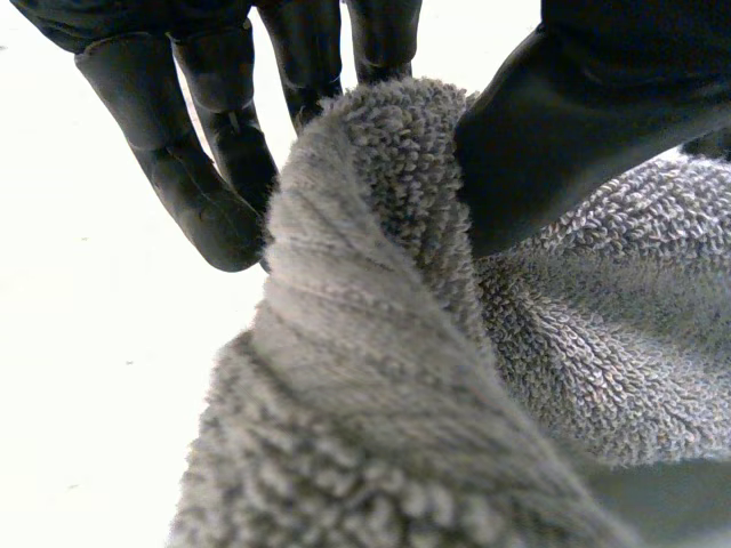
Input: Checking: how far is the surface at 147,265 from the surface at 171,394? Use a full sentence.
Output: The Euclidean distance from the surface at 147,265 to the surface at 171,394 measures 17.4 centimetres.
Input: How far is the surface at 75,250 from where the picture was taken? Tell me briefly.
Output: The camera depth at the surface at 75,250 is 54.3 centimetres.
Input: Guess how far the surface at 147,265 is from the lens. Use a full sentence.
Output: From the look of it, the surface at 147,265 is 57.9 centimetres from the camera.
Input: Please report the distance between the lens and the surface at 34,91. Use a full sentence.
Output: Measured from the camera, the surface at 34,91 is 52.1 centimetres away.
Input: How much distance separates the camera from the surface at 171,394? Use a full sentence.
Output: In camera coordinates, the surface at 171,394 has a depth of 59.3 centimetres.
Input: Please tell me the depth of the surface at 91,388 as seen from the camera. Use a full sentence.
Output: In this image, the depth of the surface at 91,388 is roughly 55.3 centimetres.
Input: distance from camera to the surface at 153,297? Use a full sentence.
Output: The surface at 153,297 has a depth from the camera of 58.2 centimetres.
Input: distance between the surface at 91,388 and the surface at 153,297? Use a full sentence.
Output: A string stretched from the surface at 91,388 to the surface at 153,297 would measure 13.3 centimetres.
